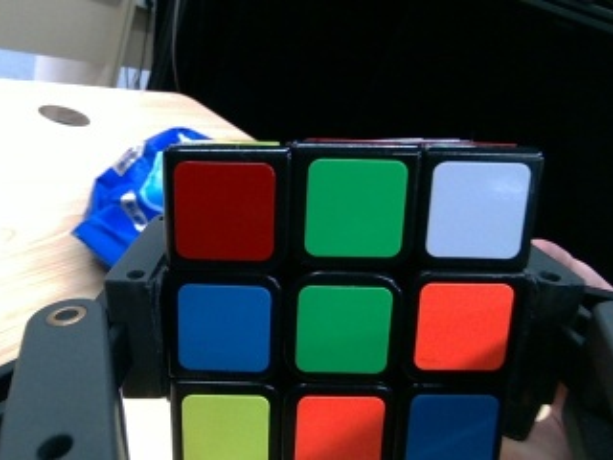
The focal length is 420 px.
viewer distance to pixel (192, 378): 7.7 cm
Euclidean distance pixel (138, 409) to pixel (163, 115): 42.0 cm
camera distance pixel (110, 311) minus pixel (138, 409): -11.5 cm
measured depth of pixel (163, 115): 52.3 cm
